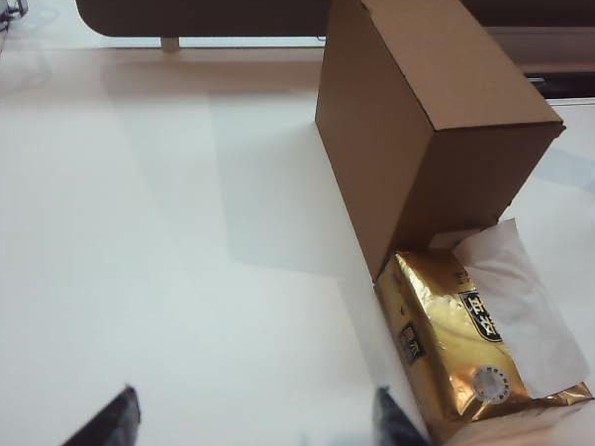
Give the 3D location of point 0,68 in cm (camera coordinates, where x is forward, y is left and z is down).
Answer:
(54.4, 35.8, -18.6)

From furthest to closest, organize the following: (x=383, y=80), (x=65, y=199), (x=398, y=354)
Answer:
(x=65, y=199)
(x=398, y=354)
(x=383, y=80)

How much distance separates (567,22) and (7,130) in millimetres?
802

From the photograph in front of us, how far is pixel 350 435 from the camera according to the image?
1.049ft

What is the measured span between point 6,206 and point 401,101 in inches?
14.17

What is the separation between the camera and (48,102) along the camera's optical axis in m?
0.52

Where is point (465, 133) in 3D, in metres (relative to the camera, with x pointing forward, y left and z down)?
(0.278, -0.104, -0.055)

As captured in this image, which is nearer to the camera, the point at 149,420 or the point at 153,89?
the point at 149,420

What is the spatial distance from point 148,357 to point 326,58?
337mm

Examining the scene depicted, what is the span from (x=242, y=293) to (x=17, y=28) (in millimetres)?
512

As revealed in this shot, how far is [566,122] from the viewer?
0.62m

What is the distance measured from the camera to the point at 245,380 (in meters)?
0.34

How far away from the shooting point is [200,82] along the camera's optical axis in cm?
57.5

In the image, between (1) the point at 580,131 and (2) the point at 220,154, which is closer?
(2) the point at 220,154

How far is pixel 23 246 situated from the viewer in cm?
38.9

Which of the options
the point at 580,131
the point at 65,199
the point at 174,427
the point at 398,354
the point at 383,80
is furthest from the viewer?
the point at 580,131

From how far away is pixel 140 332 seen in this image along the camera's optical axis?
0.35 m

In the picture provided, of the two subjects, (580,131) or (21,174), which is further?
(580,131)

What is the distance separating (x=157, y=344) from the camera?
0.35 metres

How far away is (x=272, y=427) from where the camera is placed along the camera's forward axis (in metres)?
0.32

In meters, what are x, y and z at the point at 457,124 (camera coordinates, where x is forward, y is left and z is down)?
(0.275, -0.098, -0.060)

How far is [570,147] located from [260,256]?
43.8 cm

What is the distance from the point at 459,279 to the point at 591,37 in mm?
596
